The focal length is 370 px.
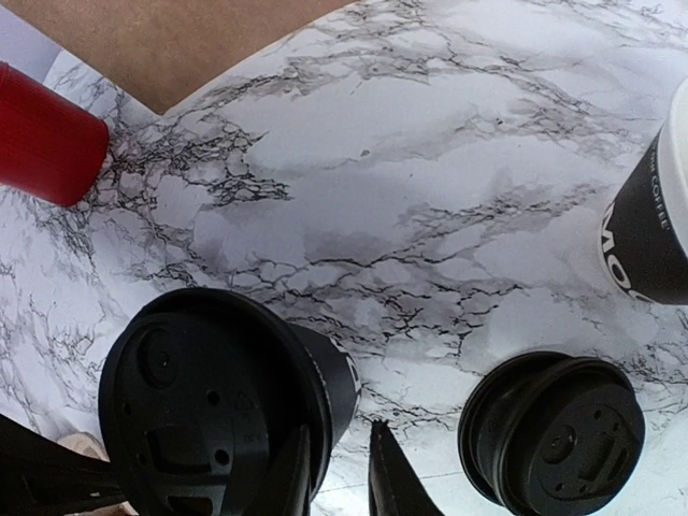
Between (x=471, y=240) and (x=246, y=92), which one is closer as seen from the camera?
(x=471, y=240)

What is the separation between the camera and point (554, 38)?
204 mm

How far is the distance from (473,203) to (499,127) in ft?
0.178

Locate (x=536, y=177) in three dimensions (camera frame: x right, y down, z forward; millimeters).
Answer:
(118, -45, 193)

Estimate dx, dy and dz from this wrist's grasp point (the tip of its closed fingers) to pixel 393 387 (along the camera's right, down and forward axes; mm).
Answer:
(31, 21, 101)

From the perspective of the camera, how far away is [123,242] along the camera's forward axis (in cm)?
28.2

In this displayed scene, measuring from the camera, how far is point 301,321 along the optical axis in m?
0.219

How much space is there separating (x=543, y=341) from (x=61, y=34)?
14.30 inches

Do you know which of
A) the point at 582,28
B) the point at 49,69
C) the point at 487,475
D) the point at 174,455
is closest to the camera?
the point at 174,455

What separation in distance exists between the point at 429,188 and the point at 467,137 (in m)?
0.042

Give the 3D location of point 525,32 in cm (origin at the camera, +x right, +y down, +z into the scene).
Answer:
(13.8, -16.1, 21.2)

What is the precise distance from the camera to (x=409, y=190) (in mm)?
215

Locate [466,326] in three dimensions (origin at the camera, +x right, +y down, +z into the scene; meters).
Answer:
(0.071, 0.039, 0.190)

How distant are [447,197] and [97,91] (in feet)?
1.377

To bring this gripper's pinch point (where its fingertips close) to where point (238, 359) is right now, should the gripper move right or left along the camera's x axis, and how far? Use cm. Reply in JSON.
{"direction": "left", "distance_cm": 2.6}

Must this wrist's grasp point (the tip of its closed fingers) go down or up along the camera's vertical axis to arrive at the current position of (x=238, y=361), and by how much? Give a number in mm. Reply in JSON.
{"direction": "up", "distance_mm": 24}

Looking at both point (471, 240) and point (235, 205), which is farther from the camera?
point (235, 205)

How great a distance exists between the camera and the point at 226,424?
90 millimetres

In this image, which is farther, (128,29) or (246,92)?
(246,92)

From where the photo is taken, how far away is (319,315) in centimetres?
21.6

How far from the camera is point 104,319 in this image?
273 mm

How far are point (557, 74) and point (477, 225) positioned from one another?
126mm

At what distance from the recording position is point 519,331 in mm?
180

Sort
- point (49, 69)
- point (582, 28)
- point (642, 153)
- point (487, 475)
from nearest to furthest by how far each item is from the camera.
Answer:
point (487, 475)
point (642, 153)
point (582, 28)
point (49, 69)

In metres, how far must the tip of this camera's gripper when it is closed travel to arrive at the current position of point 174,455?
0.050

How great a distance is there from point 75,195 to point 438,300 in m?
0.350

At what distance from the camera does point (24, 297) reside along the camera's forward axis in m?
0.330
